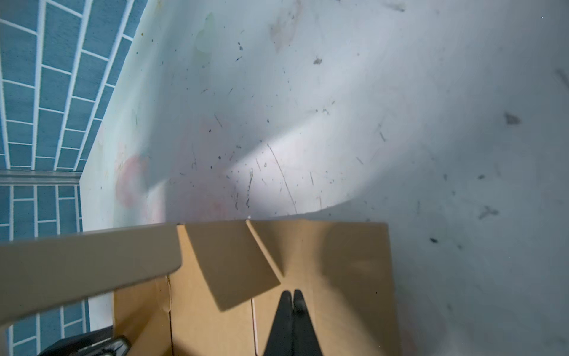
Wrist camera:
Input: depth of the spot at <403, 59>
Roughly is fine. Write numbers in words.
Output: Ninety-two millimetres.
Input: depth of the spot at <210, 192>
Roughly is fine. Write numbers in words.
Output: One hundred eighty-seven millimetres.
Input: depth of the spot at <163, 310>
Roughly is fine. Write numbers in words.
Output: Two hundred thirty-three millimetres.
Input: depth of the spot at <339, 215>
Roughly is fine. Write numbers in words.
Output: One hundred ten millimetres.
Input: depth of the spot at <370, 38>
Roughly is fine. Write numbers in words.
Output: One hundred one millimetres.
